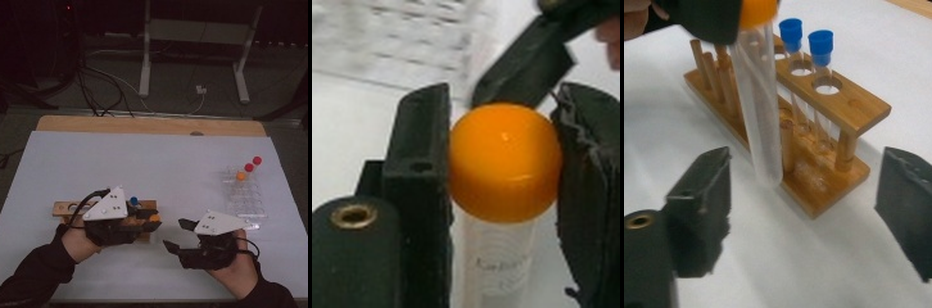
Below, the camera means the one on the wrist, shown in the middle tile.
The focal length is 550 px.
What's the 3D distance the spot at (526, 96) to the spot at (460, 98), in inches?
I get 7.7 inches.
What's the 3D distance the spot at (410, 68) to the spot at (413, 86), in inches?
I get 0.8 inches.
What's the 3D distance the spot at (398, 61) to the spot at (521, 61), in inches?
I get 9.6 inches.
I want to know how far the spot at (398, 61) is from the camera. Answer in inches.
I'd estimate 15.9 inches.
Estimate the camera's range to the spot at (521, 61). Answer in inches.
The spot at (521, 61) sits about 6.9 inches away.
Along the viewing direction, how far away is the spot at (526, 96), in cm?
It's 18.3 centimetres away.
